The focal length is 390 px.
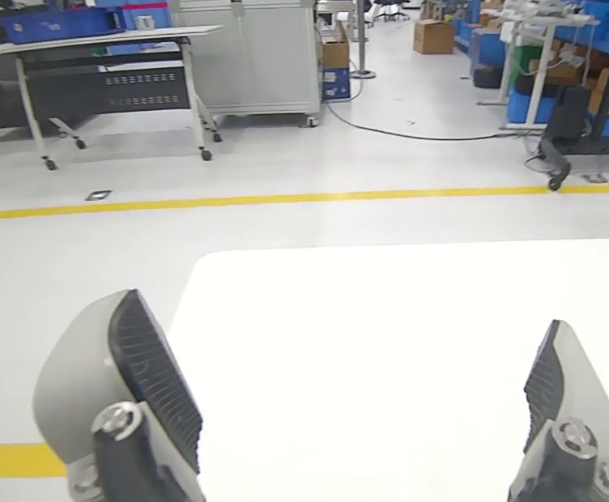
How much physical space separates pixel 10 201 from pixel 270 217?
5.369 ft

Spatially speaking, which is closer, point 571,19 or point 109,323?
point 109,323

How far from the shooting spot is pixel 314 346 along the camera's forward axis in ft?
1.290

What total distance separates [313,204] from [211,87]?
5.488 feet

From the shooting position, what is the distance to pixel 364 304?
0.434 m

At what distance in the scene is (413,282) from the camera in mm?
457

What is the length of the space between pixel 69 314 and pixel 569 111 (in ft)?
9.325

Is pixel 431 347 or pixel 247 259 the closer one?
pixel 431 347

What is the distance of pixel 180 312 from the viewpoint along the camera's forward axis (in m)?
0.459

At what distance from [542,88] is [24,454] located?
3784 mm

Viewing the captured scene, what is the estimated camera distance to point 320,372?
0.365 meters

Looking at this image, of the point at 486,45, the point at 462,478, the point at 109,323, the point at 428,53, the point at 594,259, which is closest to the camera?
the point at 109,323

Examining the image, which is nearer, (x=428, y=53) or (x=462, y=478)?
(x=462, y=478)

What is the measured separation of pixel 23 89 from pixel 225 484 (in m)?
3.263

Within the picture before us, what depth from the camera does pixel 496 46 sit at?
4517 mm

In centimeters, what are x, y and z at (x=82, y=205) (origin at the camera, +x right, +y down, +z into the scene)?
(-126.7, -25.3, 243.5)

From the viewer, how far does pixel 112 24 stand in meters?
2.648

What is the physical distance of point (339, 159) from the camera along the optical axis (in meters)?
2.808

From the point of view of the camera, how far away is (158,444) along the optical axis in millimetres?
82

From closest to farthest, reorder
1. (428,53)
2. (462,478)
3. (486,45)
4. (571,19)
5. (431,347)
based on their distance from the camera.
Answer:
(462,478), (431,347), (571,19), (486,45), (428,53)

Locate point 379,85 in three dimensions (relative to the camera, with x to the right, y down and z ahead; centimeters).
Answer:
(86.2, -188.6, 461.5)

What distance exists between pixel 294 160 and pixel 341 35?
2092 mm

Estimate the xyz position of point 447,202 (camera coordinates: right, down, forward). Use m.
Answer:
(0.816, -0.286, 2.189)
